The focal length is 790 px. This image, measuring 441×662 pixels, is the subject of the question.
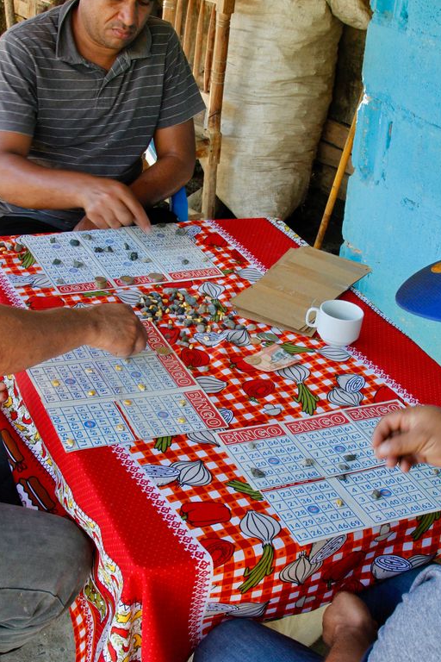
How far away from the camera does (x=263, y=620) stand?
148 centimetres

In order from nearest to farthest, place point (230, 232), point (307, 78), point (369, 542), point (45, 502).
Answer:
point (369, 542)
point (45, 502)
point (230, 232)
point (307, 78)

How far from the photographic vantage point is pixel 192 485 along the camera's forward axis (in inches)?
57.2

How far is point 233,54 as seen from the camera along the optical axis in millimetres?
4514

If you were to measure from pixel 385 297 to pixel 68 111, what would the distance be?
141 cm

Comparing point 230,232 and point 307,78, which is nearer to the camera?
point 230,232

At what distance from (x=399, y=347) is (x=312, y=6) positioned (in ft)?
9.05

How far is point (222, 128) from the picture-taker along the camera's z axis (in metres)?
4.71

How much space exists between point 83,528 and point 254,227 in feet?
4.29

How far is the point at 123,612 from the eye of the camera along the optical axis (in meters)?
1.29

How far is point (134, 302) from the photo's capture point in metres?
2.05

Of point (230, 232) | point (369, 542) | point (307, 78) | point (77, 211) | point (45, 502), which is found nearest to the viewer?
point (369, 542)

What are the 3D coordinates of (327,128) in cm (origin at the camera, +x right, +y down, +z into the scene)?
(66, -125, 481)

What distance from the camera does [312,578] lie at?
4.64 feet

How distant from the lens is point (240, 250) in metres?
2.41

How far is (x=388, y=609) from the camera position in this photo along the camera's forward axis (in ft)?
5.31

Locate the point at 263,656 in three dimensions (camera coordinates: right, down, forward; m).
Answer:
(0.08, 0.59, 1.41)

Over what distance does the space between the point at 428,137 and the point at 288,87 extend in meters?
1.78

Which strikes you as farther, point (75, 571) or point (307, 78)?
point (307, 78)

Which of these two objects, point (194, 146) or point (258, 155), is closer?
point (194, 146)

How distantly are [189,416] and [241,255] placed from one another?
0.85m

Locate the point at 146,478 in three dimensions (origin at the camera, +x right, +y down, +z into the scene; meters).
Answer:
(-0.14, 0.27, 1.45)

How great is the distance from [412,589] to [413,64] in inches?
86.2
